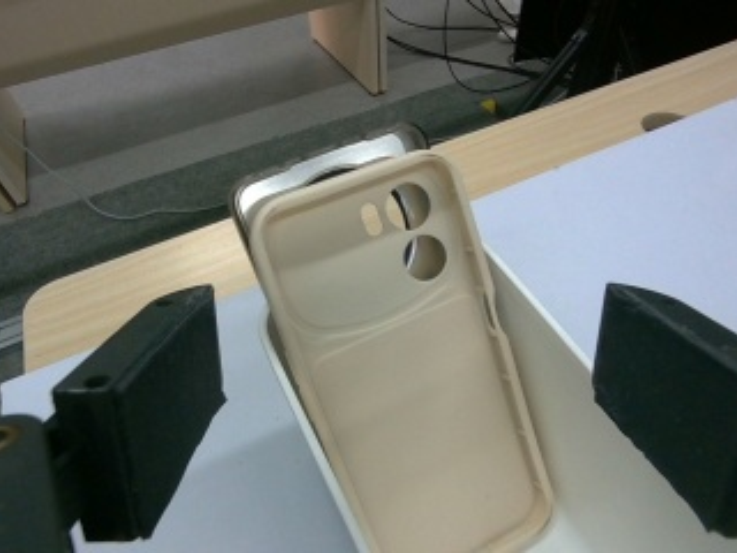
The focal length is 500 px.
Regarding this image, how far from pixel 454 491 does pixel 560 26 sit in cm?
157.2

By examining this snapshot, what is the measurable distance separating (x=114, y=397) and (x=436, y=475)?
166mm

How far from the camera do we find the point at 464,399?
20.4cm

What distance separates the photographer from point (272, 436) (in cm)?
26.4

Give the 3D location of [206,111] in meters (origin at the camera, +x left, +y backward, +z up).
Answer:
(0.582, -1.784, 0.590)

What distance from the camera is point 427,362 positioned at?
0.653 feet

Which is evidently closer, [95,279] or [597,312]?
[597,312]

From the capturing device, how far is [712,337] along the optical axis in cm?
7.4

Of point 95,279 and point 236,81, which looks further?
point 236,81

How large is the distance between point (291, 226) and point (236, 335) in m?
0.149

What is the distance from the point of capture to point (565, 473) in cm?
20.6

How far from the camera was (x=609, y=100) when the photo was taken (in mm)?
491

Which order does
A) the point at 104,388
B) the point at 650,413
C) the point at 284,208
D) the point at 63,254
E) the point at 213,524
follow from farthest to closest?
the point at 63,254 > the point at 213,524 > the point at 284,208 > the point at 650,413 > the point at 104,388

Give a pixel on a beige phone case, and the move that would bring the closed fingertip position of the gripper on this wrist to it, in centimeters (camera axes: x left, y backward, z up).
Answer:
(399, 381), offset (-0.3, -8.3, -3.4)

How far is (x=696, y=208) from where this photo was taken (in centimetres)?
35.4

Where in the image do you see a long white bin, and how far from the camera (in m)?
(542, 316), 0.181 m

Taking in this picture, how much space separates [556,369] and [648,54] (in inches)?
56.97

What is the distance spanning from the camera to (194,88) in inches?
74.79

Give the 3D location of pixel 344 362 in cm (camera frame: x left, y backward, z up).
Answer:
(0.9, -18.9, -3.3)
